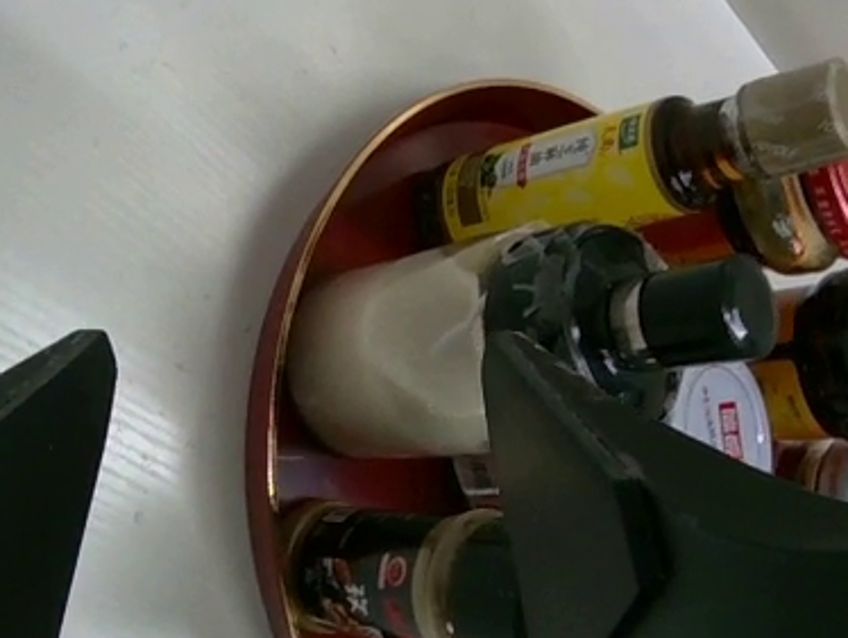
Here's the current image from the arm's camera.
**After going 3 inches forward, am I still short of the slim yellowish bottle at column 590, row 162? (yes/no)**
yes

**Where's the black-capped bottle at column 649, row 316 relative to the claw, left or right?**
right

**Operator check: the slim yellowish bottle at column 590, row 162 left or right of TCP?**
right

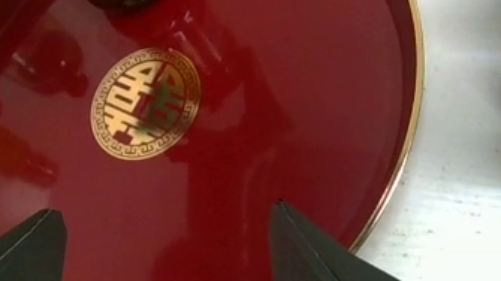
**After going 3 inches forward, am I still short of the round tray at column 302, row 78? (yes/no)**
yes

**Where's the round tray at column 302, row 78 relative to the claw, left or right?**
right

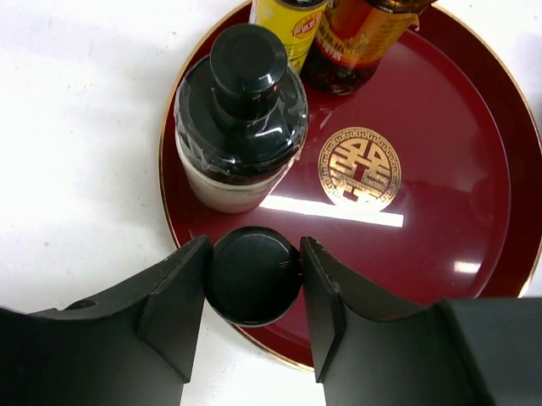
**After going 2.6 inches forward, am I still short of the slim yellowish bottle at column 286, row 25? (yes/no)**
yes

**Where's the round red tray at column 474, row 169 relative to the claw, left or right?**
right

